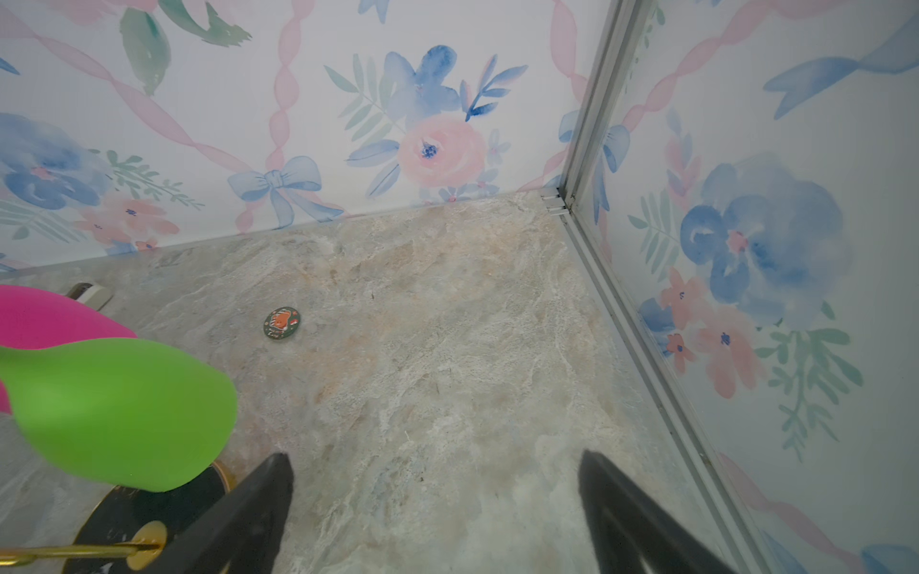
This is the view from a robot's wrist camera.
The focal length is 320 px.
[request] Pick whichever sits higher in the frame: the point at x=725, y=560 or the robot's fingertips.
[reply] the robot's fingertips
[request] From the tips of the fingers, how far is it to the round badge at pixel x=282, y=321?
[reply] 42.3 cm
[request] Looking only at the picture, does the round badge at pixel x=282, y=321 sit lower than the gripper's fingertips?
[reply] no
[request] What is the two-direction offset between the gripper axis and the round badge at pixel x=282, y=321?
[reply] left 22.5 cm, then down 15.6 cm
